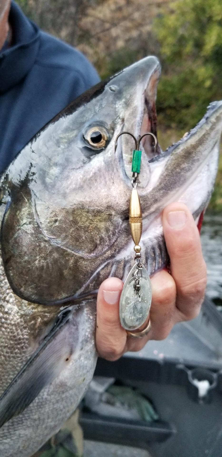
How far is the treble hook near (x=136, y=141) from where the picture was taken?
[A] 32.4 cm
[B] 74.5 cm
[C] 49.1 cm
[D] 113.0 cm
A
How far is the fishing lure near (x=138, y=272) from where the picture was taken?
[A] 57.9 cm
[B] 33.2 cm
B
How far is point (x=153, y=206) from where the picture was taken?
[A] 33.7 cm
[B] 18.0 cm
A
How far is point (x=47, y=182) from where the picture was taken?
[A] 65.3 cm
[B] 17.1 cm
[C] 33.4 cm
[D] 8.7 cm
C
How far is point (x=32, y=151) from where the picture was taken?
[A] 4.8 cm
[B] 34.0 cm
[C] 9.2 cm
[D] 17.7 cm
B
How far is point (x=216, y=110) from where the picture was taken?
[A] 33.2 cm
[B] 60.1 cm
A
